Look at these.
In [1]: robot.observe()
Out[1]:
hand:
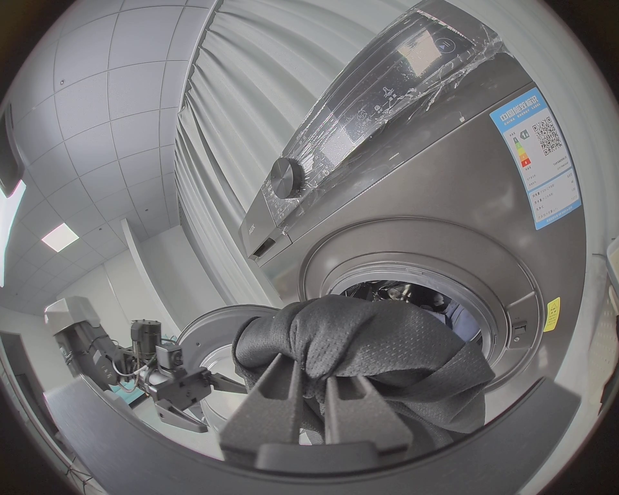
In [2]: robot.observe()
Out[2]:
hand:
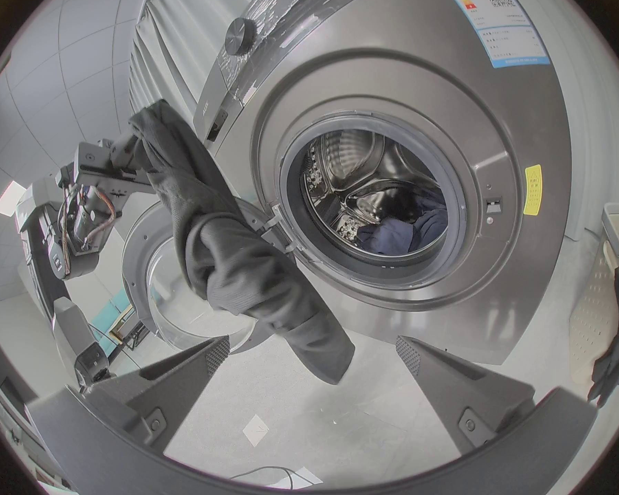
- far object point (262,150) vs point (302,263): Point (302,263)
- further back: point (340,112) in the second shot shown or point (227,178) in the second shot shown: Point (227,178) in the second shot shown
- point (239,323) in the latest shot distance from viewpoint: 45.4 cm
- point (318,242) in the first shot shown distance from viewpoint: 26.2 cm
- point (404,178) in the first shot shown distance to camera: 14.3 cm
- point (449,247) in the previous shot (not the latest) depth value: 14.8 cm
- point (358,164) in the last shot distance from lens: 50.6 cm
